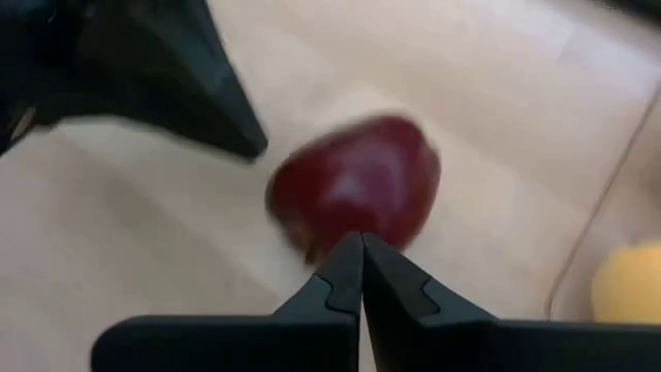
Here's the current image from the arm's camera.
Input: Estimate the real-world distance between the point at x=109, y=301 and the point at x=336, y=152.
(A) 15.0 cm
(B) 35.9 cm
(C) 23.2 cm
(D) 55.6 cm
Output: (A)
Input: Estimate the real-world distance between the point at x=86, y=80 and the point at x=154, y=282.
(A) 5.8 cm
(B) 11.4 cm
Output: (B)
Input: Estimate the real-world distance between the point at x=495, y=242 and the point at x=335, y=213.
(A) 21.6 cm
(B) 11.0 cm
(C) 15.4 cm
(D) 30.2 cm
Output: (B)
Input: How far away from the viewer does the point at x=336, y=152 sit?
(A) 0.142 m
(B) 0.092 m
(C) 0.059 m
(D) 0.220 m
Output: (A)
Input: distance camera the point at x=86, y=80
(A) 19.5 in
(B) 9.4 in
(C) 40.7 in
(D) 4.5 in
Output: (D)
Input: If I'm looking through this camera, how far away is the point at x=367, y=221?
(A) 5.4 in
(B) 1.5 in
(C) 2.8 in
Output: (A)
